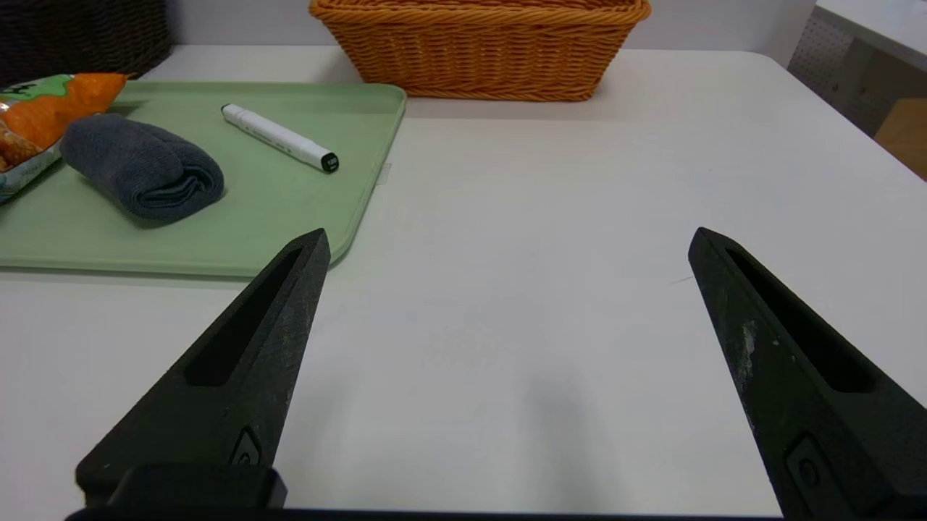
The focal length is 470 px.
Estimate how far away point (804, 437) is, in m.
0.073
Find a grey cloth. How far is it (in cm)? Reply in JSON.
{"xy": [156, 172], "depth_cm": 28.5}
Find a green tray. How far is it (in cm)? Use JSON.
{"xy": [66, 229], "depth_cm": 30.1}
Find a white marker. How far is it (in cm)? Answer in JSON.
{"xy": [275, 134], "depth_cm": 36.7}
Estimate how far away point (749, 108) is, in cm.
43.3
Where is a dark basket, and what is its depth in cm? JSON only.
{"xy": [66, 37], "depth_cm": 43.4}
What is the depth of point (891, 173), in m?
0.345
